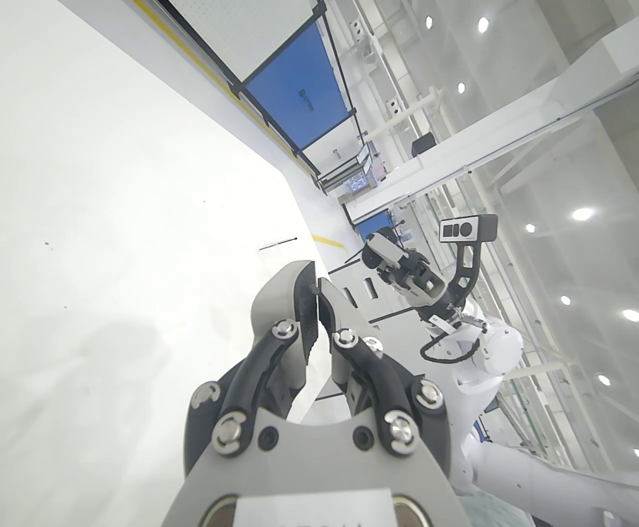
is point x=263, y=150 further away than 4 m from cam
Options: No | Yes
No
How far does the camera sit from point x=187, y=79?
Options: 1.54 m | 0.77 m
1.54 m
Depth of point x=205, y=222 from the viewer?
Options: 1.39 m | 0.53 m | 0.33 m | 0.86 m
0.33 m
How much is the distance from point x=432, y=30 to point x=547, y=413?
Options: 13.37 m | 6.34 m
6.34 m
If I'm looking through this camera, how far away is point x=408, y=56?
Options: 3.50 m | 7.67 m | 16.77 m | 36.68 m
3.50 m
What's the extra depth of point x=547, y=413 beyond point x=432, y=30?
Options: 0.52 m | 0.34 m
0.52 m
